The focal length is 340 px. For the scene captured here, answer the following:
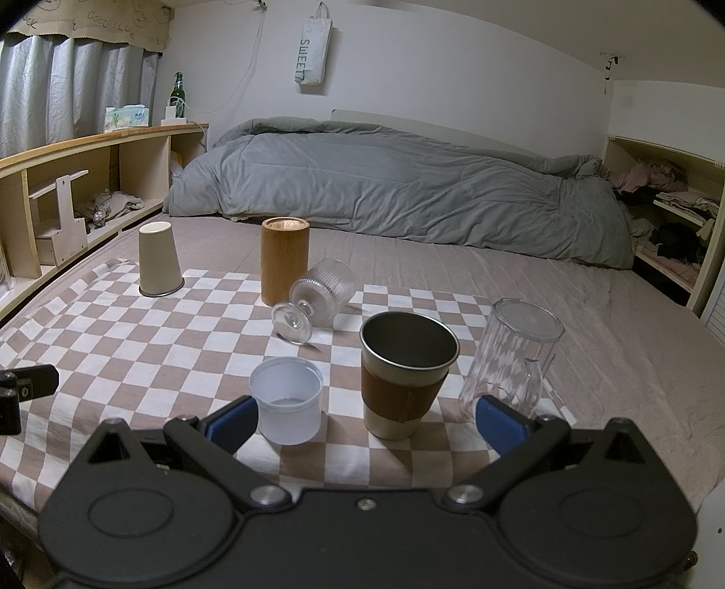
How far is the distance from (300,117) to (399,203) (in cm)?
64.4

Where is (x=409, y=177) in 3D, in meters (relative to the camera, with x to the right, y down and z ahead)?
(0.142, -0.486, 1.129)

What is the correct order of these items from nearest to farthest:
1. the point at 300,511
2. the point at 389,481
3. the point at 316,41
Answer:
the point at 300,511 < the point at 389,481 < the point at 316,41

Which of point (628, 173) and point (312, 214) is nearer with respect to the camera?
point (312, 214)

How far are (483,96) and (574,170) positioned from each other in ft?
1.90

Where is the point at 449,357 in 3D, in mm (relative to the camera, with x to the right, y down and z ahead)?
(68, 37, 280)

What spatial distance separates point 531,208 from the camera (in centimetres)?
116.7

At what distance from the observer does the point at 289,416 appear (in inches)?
10.51

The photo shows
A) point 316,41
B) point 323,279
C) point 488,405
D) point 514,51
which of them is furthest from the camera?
point 514,51

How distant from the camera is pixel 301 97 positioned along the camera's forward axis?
1.21m

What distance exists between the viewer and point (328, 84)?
1191mm

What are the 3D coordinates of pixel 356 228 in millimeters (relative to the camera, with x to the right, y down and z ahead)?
(-44, -291, 1117)

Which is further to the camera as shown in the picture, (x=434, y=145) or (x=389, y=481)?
(x=434, y=145)

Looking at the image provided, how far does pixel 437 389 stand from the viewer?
0.908 feet

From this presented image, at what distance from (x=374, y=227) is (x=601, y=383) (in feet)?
2.73

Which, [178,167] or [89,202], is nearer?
[89,202]

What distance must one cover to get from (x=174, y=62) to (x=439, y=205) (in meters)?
1.40

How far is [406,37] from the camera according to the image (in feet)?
3.56

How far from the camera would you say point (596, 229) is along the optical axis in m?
1.14

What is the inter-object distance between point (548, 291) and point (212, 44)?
167.8cm

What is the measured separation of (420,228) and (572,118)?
43.26 inches

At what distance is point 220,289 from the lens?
510 mm

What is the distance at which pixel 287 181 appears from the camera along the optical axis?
1029 mm
